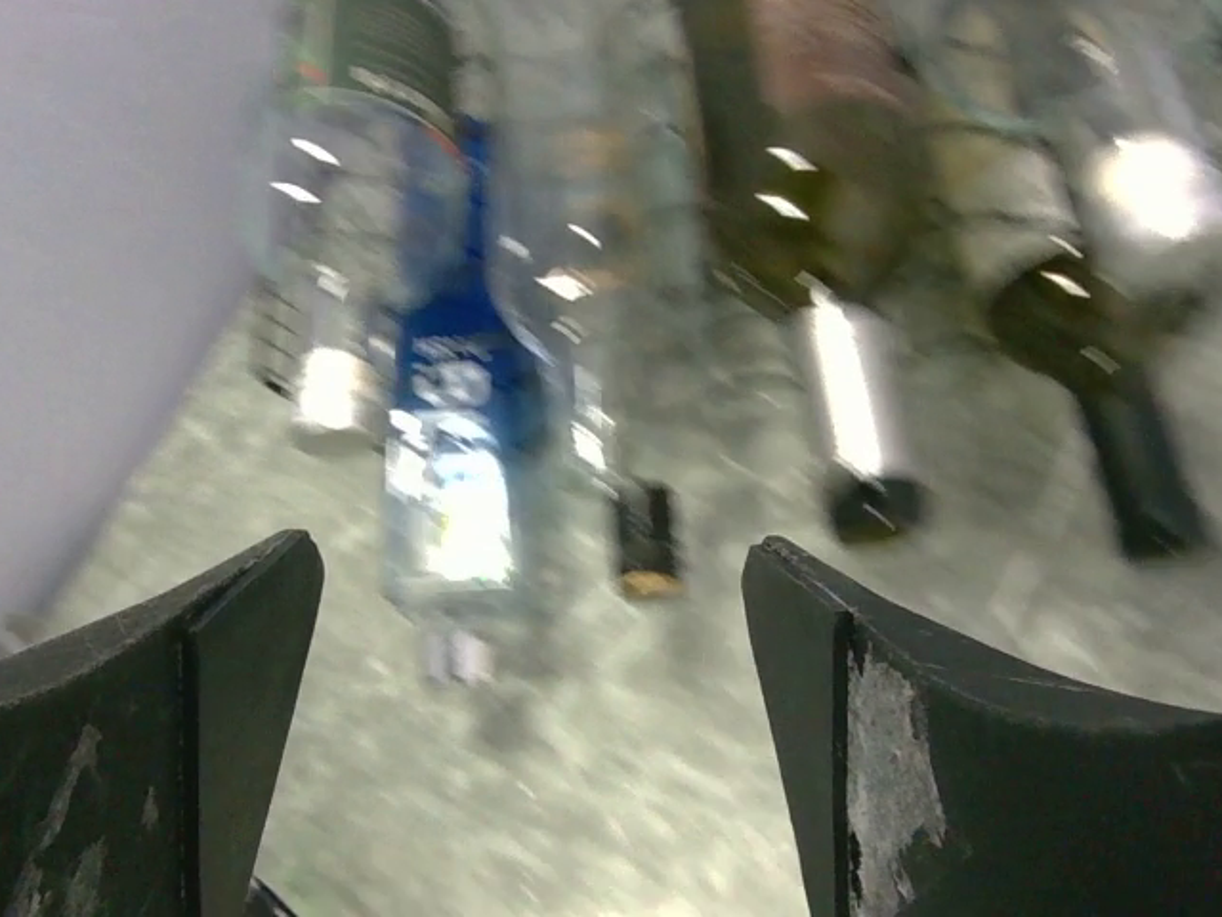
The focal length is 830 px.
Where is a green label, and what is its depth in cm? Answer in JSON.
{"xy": [377, 42], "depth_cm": 33.4}
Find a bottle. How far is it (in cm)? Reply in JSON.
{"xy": [1062, 323], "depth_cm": 31.8}
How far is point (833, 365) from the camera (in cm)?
25.2
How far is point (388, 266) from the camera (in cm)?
36.1
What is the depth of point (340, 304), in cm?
34.6
